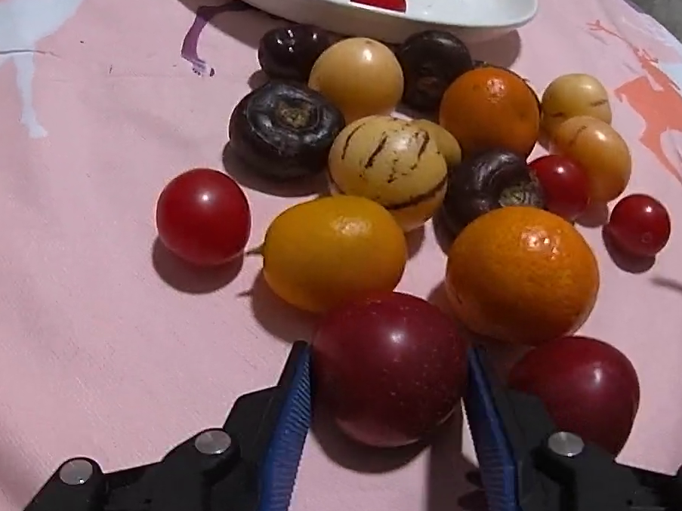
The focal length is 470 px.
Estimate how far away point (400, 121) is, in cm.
14.8
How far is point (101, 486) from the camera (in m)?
0.062
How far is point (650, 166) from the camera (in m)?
0.249
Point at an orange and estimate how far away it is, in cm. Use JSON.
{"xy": [522, 274], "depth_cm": 11.8}
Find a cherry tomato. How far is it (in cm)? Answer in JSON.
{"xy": [203, 217], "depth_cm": 12.3}
